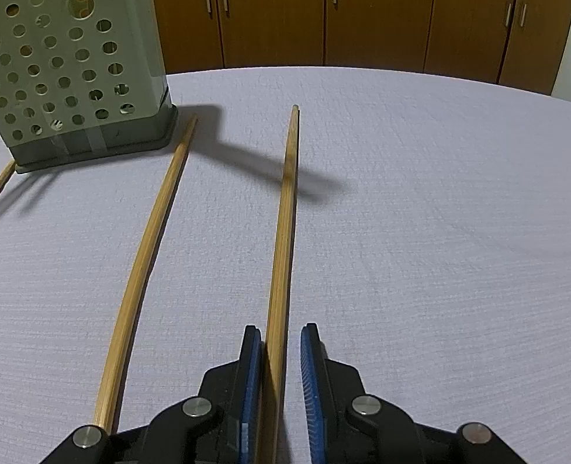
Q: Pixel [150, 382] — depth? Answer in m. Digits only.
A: 0.122
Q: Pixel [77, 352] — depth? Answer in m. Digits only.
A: 0.129
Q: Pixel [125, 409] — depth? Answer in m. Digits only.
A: 0.113
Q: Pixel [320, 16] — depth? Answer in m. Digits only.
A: 1.138
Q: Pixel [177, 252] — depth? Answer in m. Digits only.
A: 0.165
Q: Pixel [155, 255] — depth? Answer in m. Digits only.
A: 0.164
